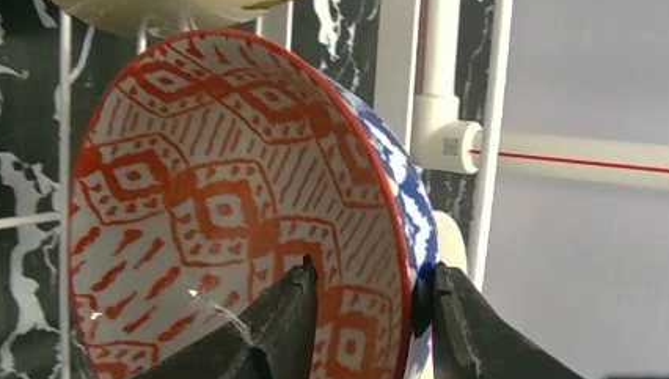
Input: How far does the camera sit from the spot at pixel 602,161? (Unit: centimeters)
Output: 37.6
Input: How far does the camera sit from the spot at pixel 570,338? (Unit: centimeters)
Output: 58.8
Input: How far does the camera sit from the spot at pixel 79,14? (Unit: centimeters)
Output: 18.5
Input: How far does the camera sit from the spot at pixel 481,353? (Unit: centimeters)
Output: 9.1
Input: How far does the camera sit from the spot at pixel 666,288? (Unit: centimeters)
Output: 54.2
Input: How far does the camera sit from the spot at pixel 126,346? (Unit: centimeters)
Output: 19.9
